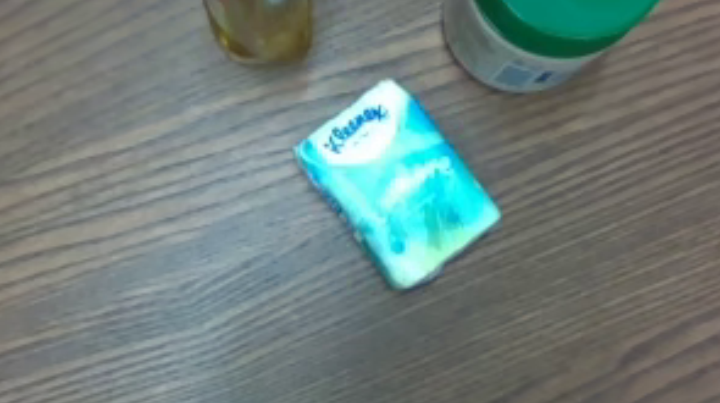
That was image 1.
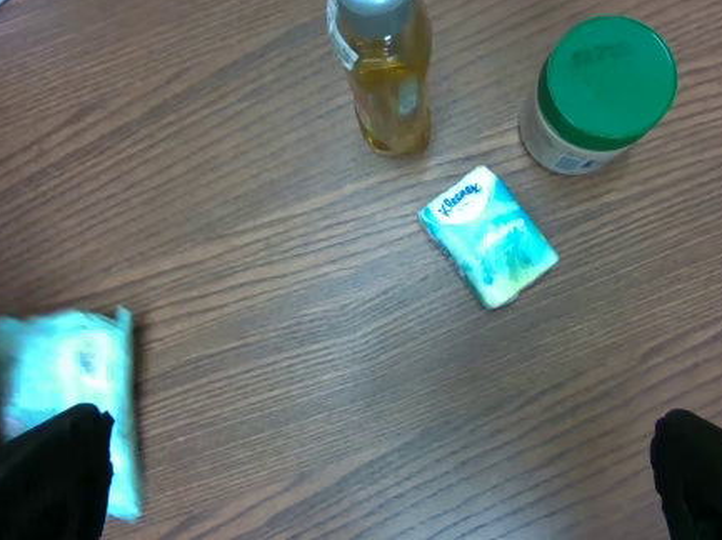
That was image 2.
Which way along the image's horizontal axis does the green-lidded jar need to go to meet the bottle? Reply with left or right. Left
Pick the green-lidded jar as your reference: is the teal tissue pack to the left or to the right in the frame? Left
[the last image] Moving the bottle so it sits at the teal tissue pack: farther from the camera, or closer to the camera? Farther
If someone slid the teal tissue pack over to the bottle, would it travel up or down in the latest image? Up
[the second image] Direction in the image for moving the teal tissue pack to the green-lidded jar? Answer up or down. Up
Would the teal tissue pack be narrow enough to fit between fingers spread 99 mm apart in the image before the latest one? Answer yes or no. Yes
